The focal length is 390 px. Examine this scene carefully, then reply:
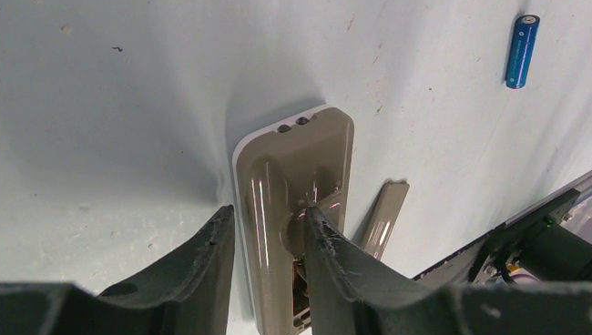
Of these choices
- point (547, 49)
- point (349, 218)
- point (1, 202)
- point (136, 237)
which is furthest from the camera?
point (547, 49)

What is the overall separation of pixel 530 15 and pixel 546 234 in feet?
1.018

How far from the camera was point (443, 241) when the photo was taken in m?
0.330

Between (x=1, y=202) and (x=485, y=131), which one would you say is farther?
(x=485, y=131)

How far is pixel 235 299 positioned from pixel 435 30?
6.22 inches

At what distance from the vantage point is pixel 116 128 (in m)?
0.110

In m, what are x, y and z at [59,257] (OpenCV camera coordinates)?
(-0.076, 0.029, 0.121)

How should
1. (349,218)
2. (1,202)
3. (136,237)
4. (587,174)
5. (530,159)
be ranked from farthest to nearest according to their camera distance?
(587,174), (530,159), (349,218), (136,237), (1,202)

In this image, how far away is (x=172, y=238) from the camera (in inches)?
5.76

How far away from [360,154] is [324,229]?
0.080m

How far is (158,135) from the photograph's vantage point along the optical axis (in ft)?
0.393

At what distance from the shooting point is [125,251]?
136 mm

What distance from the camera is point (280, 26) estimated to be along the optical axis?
0.126m

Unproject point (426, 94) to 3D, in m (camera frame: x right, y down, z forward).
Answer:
(0.065, -0.037, 0.199)

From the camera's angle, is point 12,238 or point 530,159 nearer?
point 12,238

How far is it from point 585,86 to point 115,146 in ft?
1.222

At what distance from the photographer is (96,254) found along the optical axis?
12.9cm

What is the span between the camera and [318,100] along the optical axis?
154 mm

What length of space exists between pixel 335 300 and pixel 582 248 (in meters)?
0.454

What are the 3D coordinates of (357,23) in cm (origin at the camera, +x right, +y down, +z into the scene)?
(2.2, -5.3, 14.6)

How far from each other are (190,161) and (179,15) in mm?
49

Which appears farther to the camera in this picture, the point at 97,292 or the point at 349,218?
the point at 349,218

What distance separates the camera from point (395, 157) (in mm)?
213
